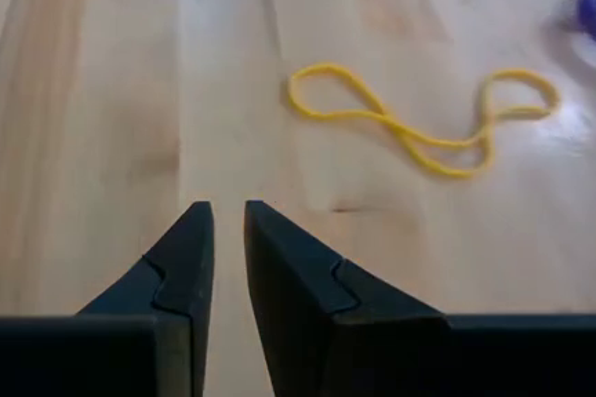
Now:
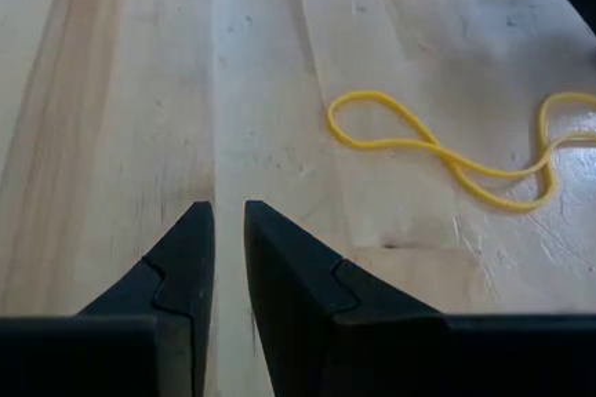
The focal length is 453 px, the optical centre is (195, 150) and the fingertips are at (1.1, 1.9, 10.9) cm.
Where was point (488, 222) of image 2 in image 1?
[433, 187]
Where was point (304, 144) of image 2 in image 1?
[265, 113]
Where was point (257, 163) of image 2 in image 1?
[221, 132]
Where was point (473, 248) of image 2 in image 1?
[419, 211]
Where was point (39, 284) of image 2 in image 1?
[9, 259]
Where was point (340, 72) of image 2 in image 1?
[302, 45]
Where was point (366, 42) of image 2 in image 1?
[328, 16]
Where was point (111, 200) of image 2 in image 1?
[80, 169]
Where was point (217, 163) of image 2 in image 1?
[182, 131]
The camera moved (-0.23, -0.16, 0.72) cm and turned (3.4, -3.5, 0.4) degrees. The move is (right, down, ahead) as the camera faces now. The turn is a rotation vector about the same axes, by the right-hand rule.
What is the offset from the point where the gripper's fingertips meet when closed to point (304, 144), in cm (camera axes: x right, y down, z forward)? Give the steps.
In image 1: (265, 113)
Lens distortion: small, but the parallax is too slight for a reliable depth
Depth ≈ 17.4 cm
Right of the camera = (x - centre x) × depth / focal length = (304 - 195) × 17.4 / 453 = 4.2 cm
Down from the camera = (y - centre y) × depth / focal length = (144 - 150) × 17.4 / 453 = -0.2 cm
From the fingertips = (right, down, depth) - fingertips = (4.2, -0.2, 17.4) - (1.1, 1.9, 10.9) = (3.1, -2.1, 6.5) cm
Between the fingers? no
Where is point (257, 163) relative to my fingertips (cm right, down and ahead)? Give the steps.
In image 1: (221, 132)
Lens distortion: small
Without the rotation = (221, 132) rotated by (-3.4, 3.5, -0.4) degrees = (249, 159)
Parallax in x = 249 - 257 = -8 px, too small to triangulate
Depth ≈ 16.8 cm
Right of the camera = (x - centre x) × depth / focal length = (257 - 195) × 16.8 / 453 = 2.3 cm
Down from the camera = (y - centre y) × depth / focal length = (163 - 150) × 16.8 / 453 = 0.5 cm
From the fingertips = (right, down, depth) - fingertips = (2.3, 0.5, 16.8) - (1.1, 1.9, 10.9) = (1.2, -1.4, 5.9) cm
Between the fingers? no
